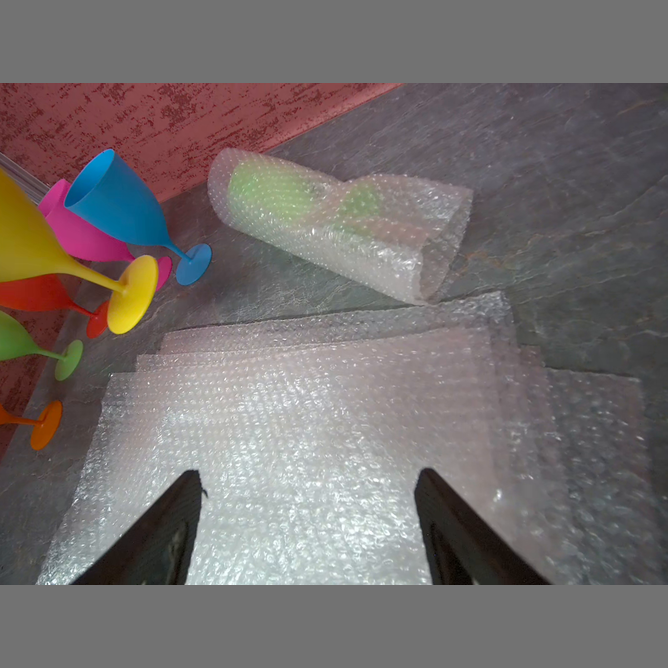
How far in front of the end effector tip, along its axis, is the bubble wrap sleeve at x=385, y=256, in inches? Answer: 6
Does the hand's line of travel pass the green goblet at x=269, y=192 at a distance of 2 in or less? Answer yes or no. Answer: No.
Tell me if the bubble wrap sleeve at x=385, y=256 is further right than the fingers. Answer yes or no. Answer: Yes.
